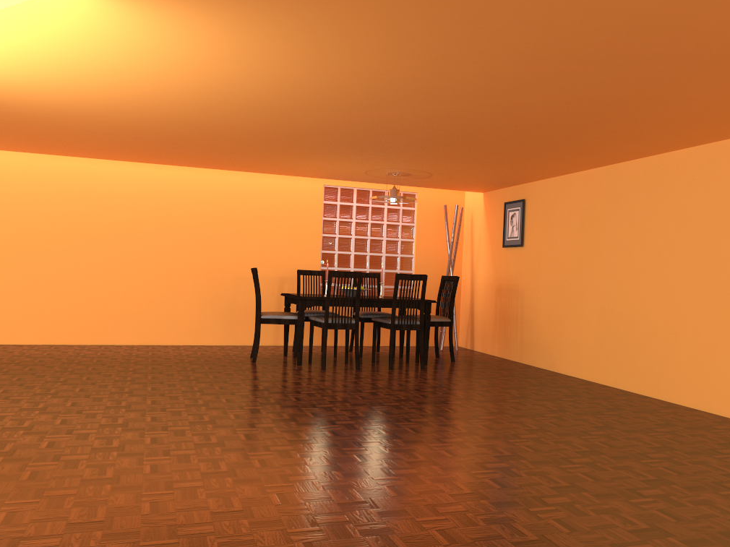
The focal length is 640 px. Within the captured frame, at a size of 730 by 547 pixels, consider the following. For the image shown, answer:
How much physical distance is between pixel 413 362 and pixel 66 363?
2.89m

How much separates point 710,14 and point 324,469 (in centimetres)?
216

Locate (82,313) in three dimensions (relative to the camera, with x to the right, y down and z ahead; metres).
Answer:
(-2.69, 0.38, 6.08)

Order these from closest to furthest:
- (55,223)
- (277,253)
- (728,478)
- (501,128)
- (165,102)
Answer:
(728,478)
(165,102)
(501,128)
(55,223)
(277,253)

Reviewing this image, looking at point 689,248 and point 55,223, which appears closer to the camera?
point 689,248

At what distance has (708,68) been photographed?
8.92 ft

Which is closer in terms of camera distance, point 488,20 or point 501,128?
point 488,20

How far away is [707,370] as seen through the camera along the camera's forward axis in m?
4.07

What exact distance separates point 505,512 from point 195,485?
109cm

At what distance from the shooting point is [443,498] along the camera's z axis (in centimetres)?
227

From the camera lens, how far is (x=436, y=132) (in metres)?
4.13

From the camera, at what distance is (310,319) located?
5517 mm

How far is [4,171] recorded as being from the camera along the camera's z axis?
5863 mm

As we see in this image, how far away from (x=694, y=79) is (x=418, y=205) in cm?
438

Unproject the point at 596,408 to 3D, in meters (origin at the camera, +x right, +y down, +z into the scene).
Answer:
(1.45, 0.85, 4.03)

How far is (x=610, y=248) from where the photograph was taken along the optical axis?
16.3 ft

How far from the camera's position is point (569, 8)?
2178mm

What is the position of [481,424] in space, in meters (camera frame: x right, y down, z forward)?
(0.63, 0.81, 3.45)

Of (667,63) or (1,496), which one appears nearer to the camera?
(1,496)

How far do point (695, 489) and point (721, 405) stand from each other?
1729mm

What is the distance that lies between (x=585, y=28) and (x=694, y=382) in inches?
109

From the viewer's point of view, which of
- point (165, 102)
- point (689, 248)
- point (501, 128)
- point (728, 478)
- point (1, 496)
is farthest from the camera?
point (689, 248)

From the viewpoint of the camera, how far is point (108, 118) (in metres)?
4.10
